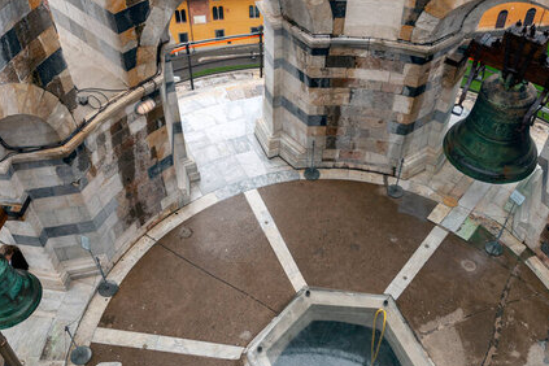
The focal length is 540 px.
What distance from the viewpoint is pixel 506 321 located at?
45.8 feet

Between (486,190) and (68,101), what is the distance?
1257 centimetres

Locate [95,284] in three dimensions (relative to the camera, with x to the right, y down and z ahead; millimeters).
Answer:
(-4851, 2762, 14769)

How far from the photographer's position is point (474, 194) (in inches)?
672

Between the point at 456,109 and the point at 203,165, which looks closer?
the point at 456,109

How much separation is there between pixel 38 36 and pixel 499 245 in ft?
42.3

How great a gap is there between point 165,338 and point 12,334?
380cm

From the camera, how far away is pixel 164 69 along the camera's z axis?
1361cm

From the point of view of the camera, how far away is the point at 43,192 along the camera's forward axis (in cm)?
1240

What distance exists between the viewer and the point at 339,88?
15.7 metres

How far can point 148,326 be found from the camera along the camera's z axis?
14.1 meters

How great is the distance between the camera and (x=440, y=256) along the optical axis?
608 inches

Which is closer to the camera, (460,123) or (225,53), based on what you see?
(460,123)

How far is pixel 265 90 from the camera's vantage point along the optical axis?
695 inches

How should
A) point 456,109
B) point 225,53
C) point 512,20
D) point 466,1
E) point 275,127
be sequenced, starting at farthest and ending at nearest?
1. point 512,20
2. point 225,53
3. point 275,127
4. point 456,109
5. point 466,1

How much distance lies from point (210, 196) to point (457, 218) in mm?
7642

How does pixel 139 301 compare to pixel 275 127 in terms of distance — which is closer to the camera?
pixel 139 301

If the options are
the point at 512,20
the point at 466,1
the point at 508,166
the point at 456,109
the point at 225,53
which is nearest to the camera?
the point at 508,166

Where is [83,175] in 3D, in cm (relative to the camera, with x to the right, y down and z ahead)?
(-438, -16, 1254)

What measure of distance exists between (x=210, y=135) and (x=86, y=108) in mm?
7402

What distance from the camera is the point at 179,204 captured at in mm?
16701

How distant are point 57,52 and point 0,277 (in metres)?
5.01

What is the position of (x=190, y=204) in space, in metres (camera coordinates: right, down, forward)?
(-2.62, 0.67, 16.92)
